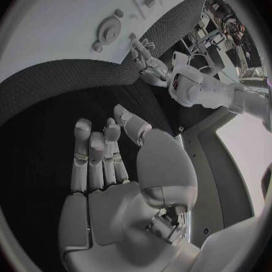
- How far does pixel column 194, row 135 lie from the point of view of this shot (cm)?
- 245.6 centimeters
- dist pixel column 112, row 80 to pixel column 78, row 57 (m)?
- 0.263 meters
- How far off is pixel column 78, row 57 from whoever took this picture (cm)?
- 12.7 centimeters
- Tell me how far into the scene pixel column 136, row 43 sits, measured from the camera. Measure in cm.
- 20.1 centimeters
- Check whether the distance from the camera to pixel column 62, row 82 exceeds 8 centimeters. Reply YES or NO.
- YES
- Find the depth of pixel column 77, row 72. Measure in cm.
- 16.4 centimeters
